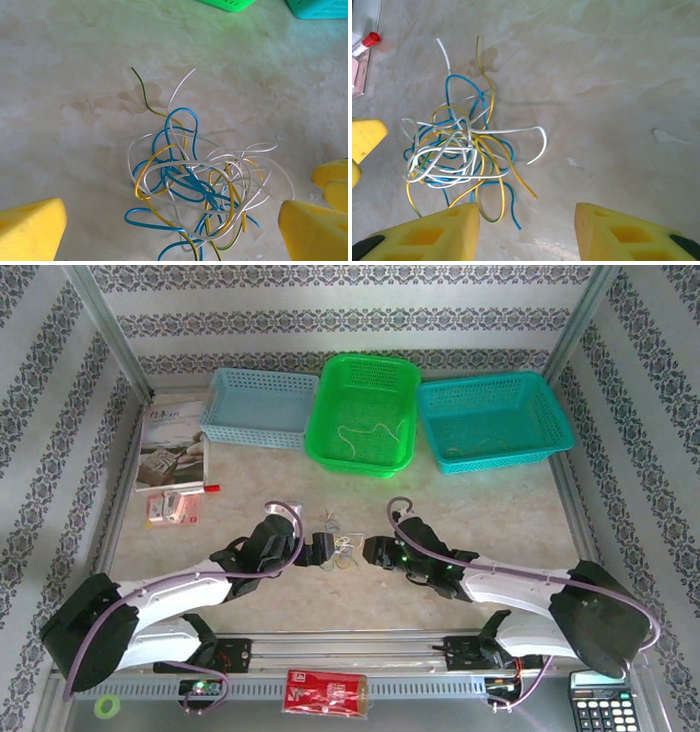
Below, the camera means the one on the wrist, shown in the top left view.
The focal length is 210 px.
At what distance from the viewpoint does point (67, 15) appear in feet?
0.572

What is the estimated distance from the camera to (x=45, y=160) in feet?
0.448

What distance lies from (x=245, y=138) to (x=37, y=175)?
0.182 m

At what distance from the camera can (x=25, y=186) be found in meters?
0.128

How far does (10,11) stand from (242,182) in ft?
0.748

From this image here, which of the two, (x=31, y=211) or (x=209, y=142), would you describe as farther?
(x=209, y=142)

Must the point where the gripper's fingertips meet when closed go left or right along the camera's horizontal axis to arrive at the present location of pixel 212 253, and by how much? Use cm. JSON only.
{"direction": "right", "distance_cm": 3.2}

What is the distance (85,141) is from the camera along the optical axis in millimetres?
151

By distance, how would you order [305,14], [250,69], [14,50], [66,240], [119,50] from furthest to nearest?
[305,14] → [250,69] → [119,50] → [14,50] → [66,240]

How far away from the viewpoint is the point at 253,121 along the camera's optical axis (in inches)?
9.04

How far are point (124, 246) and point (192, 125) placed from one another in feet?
0.358

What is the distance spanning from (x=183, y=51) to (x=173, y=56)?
0.053 feet

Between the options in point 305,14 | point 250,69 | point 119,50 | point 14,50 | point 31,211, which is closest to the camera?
point 31,211

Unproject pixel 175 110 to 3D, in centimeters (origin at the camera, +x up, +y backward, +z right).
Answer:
(1.8, -17.6, 0.5)

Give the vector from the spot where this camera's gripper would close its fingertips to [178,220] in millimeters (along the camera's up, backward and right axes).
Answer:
(-31, -65, 6)

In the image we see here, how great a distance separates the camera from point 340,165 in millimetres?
181

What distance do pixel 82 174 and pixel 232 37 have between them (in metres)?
0.227

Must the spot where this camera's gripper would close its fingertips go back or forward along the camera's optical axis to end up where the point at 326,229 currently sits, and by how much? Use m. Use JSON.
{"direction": "back", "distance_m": 0.026}

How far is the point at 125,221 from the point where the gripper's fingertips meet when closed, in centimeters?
6.5

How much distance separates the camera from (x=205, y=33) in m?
0.240

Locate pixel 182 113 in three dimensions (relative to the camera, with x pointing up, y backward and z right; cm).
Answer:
(1.6, -19.3, 1.0)

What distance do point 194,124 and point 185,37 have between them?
0.320ft

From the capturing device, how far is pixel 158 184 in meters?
0.162

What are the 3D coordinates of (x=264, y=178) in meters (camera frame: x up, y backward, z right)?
(-0.046, -0.210, 0.093)

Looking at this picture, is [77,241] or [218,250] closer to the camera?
[77,241]

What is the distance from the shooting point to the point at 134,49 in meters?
0.192
